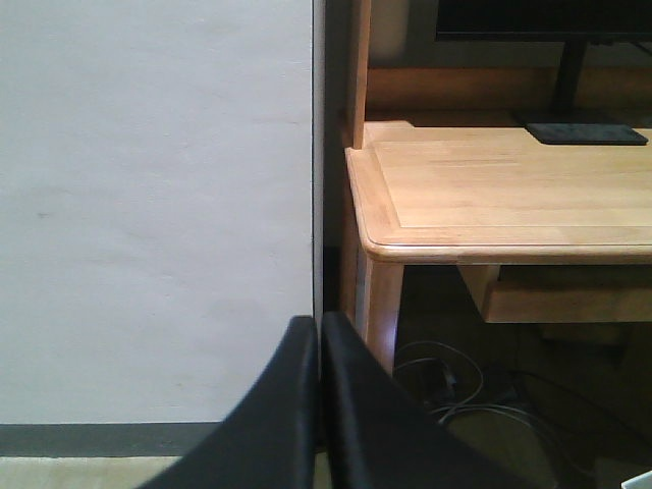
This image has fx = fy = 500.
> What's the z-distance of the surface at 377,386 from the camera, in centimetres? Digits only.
8.5
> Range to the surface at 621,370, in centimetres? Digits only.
139.5
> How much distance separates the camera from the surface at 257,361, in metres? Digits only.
1.003
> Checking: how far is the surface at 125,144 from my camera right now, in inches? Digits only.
30.8
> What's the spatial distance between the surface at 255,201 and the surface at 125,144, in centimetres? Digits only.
21.8
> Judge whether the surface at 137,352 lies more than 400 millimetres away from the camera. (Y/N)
Y.
